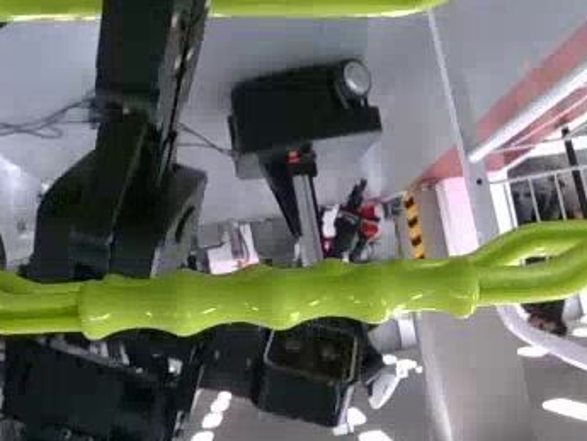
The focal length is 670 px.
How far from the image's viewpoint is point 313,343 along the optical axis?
1.048 feet

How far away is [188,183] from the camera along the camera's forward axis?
30.4cm

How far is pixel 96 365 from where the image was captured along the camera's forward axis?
0.33 metres

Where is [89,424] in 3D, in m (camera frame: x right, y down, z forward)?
(-0.105, 0.106, 0.331)

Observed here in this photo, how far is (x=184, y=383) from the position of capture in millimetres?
316

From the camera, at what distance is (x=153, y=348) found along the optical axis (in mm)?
306

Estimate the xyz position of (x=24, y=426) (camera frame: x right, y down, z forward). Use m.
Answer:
(-0.142, 0.109, 0.335)

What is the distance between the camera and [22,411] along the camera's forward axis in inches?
13.06

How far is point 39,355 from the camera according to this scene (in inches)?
12.97

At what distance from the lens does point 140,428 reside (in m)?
0.33

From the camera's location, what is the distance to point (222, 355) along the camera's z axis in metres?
0.31
